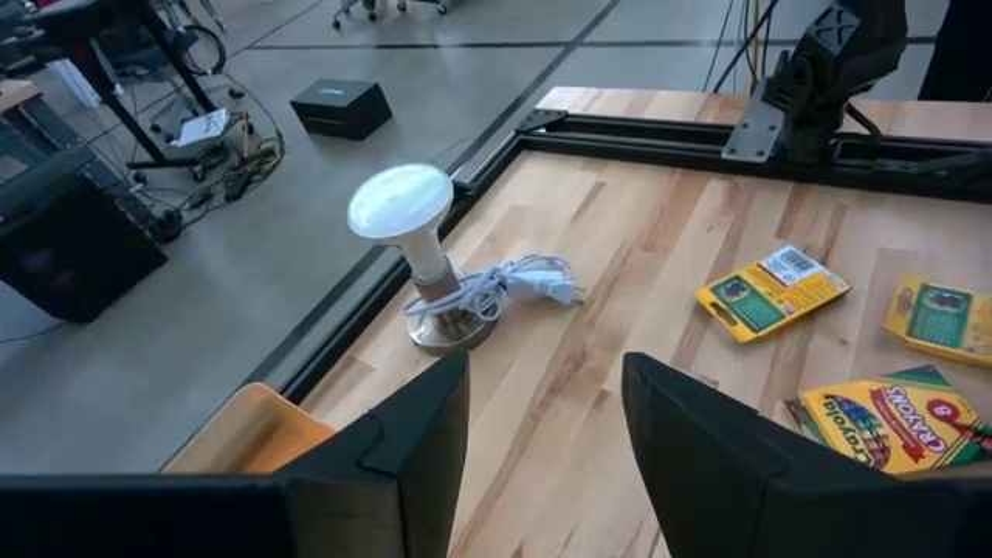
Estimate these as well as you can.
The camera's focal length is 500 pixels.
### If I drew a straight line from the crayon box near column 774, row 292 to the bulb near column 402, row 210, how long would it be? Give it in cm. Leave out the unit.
33.9

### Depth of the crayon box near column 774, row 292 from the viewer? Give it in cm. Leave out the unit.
45.3

